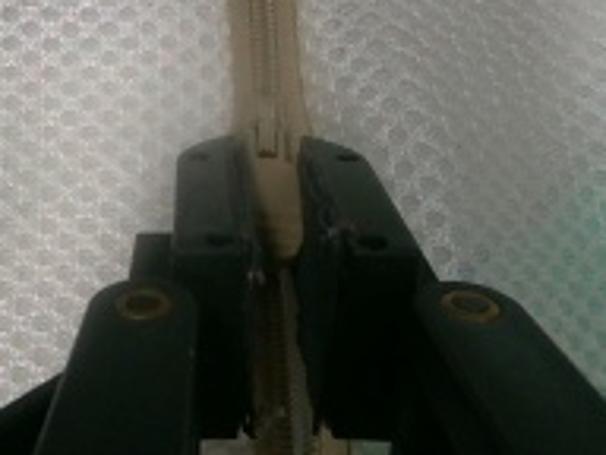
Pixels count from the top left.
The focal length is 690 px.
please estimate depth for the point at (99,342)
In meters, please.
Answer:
~0.062 m
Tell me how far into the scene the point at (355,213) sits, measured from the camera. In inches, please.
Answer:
~3.1 in
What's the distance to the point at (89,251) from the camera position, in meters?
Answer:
~0.107 m
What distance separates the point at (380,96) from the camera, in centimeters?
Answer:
~11.7 cm
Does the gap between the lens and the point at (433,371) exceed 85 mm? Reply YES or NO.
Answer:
NO
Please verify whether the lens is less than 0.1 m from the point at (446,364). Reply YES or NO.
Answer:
YES
